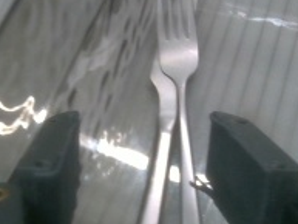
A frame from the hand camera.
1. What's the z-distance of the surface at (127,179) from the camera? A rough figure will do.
I'd say 19 cm.
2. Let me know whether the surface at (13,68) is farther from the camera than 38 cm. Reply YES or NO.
NO.
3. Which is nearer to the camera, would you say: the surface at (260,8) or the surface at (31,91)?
The surface at (31,91) is in front.
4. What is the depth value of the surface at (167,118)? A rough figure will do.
20 cm.
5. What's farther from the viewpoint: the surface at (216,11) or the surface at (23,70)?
Probably the surface at (216,11).
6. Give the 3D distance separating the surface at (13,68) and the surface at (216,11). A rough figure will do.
About 14 cm.
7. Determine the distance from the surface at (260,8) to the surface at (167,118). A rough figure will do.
Roughly 10 cm in a straight line.
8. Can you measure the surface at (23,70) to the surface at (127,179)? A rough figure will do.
My estimate is 8 cm.
